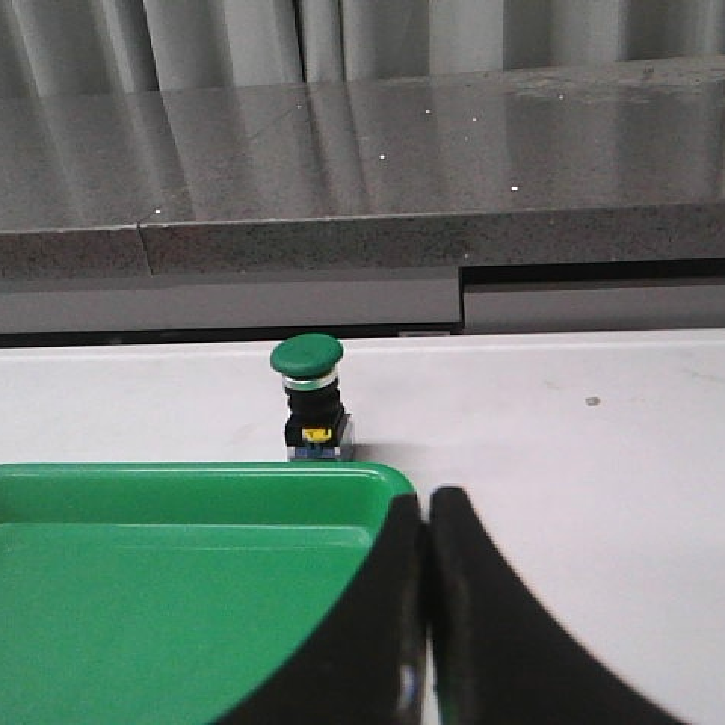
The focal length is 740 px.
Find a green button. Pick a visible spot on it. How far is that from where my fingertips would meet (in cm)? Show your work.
Where the fingertips would meet: pixel (440, 549), depth ≈ 11.7 cm
Green button: pixel (307, 355), depth ≈ 38.3 cm
Forward = object depth − fingertip depth = 38.3 − 11.7 = 26.6 cm
Right of the fingertips ≈ -6.2 cm
Down from the fingertips ≈ -2.6 cm
Distance = √(forward² + right² + down²) = √(26.6² + (-6.2)² + (-2.6)²) = 27.4 cm
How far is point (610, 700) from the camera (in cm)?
6.2
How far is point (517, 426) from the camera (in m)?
0.45
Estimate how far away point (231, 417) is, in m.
0.48
